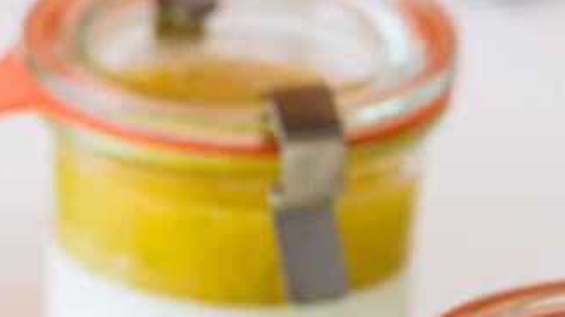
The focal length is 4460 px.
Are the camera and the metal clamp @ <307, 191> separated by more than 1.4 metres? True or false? false
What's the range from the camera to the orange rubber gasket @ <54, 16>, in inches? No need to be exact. 30 inches
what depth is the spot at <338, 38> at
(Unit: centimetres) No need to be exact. 78 centimetres
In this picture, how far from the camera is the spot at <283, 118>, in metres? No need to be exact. 0.73 metres
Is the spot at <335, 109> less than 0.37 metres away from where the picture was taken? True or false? false
